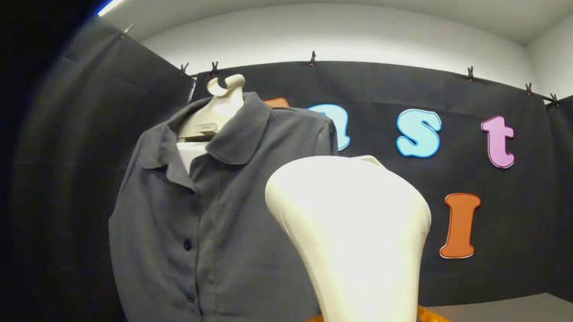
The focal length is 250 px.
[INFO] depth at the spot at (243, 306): 29.7 centimeters
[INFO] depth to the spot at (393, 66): 116.5 centimeters
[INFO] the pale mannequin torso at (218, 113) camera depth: 44.5 centimeters
